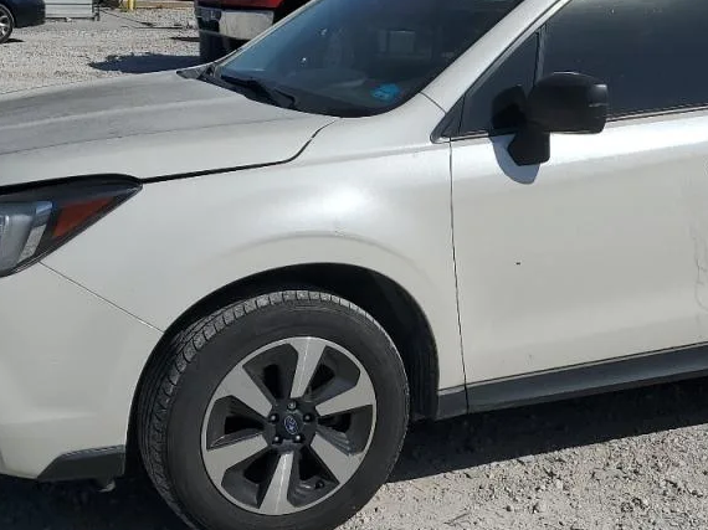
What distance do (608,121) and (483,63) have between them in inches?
17.9

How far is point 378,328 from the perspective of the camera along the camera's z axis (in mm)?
3824

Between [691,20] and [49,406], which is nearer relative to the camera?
[49,406]

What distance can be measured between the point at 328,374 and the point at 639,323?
1099 mm

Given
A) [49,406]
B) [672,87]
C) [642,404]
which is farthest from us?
[642,404]

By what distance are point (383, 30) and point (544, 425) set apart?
1.59 metres

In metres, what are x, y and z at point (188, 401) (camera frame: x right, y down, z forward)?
(-0.45, 0.37, 3.62)

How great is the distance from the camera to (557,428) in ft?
15.9

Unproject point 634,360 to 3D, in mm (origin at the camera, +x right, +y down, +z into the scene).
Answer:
(930, 318, 4259)

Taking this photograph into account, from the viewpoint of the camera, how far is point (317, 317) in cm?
371

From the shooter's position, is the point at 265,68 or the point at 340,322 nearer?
the point at 340,322

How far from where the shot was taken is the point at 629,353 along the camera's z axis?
4.23 m

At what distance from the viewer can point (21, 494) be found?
14.1 ft

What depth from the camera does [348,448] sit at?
3851mm

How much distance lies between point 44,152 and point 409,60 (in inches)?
48.7

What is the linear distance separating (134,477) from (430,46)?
1.74 m

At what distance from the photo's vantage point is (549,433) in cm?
481

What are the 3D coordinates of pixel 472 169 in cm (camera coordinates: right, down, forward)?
(36, -29, 390)

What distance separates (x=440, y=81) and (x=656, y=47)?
0.82 m

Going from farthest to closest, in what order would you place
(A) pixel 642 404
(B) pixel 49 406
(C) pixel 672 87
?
(A) pixel 642 404 → (C) pixel 672 87 → (B) pixel 49 406

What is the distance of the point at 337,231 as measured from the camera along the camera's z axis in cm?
371

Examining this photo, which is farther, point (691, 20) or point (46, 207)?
point (691, 20)

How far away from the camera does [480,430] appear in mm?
4849
